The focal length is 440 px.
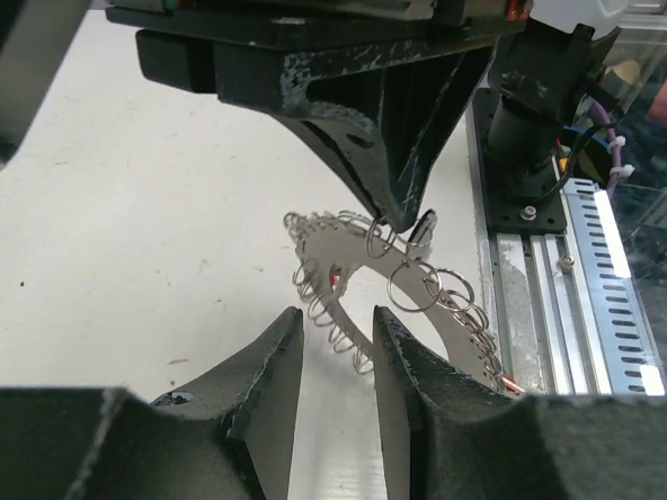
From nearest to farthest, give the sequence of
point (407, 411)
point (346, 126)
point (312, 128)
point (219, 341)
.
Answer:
1. point (407, 411)
2. point (346, 126)
3. point (312, 128)
4. point (219, 341)

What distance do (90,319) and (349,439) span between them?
226 mm

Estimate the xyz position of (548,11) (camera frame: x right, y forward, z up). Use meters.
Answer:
(0.150, 0.307, 0.166)

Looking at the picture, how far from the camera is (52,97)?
516 mm

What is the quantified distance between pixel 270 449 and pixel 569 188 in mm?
434

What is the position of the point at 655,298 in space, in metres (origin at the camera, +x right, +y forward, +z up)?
(0.266, 0.356, -0.040)

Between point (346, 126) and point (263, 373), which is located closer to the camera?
point (263, 373)

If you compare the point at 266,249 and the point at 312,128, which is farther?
the point at 266,249

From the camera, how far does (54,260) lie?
1.269ft

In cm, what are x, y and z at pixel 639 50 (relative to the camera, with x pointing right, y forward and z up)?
(39.6, 56.7, 25.9)

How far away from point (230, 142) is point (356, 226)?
0.31 meters

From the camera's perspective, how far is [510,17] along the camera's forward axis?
0.13 m

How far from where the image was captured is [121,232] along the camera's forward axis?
1.320 feet

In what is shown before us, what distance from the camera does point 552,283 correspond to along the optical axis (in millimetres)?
368

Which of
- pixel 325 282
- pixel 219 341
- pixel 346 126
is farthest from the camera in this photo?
pixel 219 341

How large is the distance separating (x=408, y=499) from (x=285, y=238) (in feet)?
1.10

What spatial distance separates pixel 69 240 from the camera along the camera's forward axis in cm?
39.8

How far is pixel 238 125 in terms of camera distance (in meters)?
0.48

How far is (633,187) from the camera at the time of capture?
42.6cm

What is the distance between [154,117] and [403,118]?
0.42 metres

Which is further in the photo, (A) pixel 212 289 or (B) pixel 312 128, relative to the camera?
(A) pixel 212 289

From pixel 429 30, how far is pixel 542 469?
106 millimetres

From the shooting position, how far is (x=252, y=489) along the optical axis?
0.07 metres
